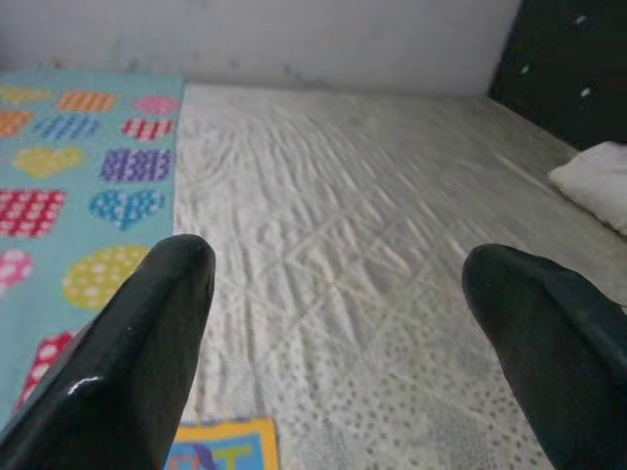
### What's the range from the camera to the surface at (302,300)?
[a] 13.9 cm [b] 22.1 cm [c] 56.4 cm [d] 35.3 cm
[c]

### Give the depth of the surface at (132,277) relative to the camera.
[a] 16.9 cm [b] 7.8 cm
[b]

### From the camera's point of view, is the surface at (342,262) more than 96 cm away?
[a] No [b] Yes
[a]

